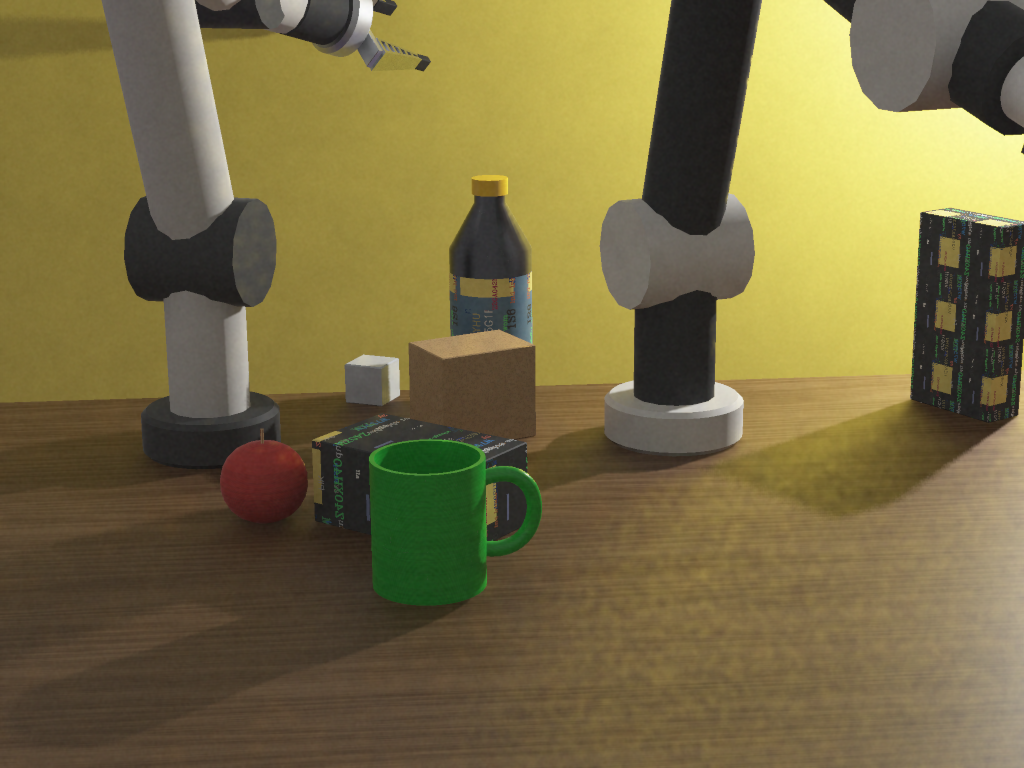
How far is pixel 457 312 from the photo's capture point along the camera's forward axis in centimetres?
149.7

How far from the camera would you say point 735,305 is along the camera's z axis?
1.954 meters

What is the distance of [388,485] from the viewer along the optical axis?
1100mm

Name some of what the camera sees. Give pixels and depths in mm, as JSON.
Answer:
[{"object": "box", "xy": [969, 314], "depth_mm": 1470}]

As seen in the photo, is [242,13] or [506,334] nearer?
[506,334]

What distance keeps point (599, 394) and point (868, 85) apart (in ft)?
1.793

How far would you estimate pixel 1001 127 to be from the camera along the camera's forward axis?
101.4cm

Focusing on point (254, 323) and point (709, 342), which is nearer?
point (709, 342)

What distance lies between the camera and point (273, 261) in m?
1.400

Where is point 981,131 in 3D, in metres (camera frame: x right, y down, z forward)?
(0.500, -0.269, 1.927)

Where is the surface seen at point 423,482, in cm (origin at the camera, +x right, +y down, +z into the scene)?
(-5.3, 5.9, 109.1)

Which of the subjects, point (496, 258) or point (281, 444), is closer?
point (281, 444)

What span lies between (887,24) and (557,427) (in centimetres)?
52.3

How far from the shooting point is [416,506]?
109.6cm

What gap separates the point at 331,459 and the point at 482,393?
207mm

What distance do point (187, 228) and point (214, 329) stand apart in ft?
0.268

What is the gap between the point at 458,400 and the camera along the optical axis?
140.4 centimetres

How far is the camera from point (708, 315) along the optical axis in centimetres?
139.5
